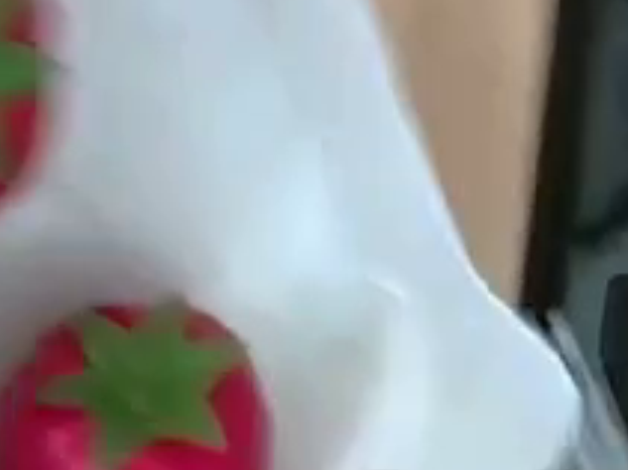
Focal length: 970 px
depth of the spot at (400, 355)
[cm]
about 31.5 cm
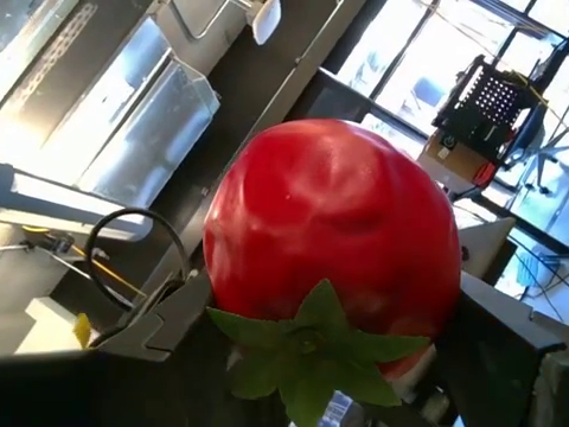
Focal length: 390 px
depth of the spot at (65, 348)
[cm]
about 320.9 cm
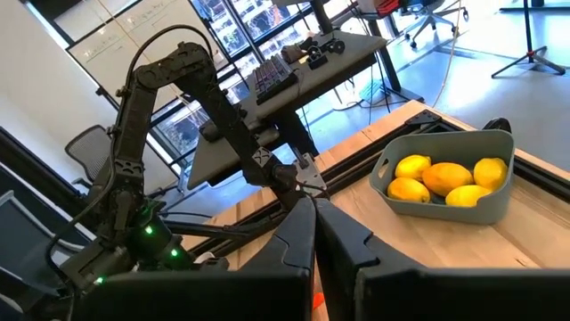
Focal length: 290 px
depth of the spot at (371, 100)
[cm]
about 271.8 cm
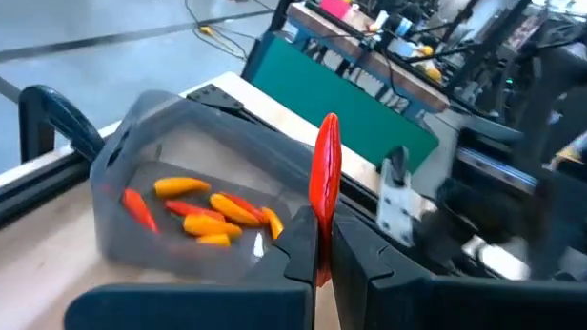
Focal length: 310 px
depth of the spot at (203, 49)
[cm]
about 260.1 cm
